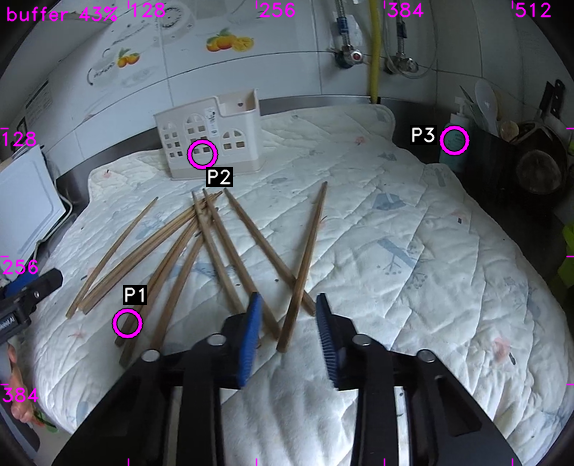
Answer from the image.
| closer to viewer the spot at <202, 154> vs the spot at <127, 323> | the spot at <127, 323> |
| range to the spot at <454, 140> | 31cm |
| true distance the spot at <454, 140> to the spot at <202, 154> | 48cm |
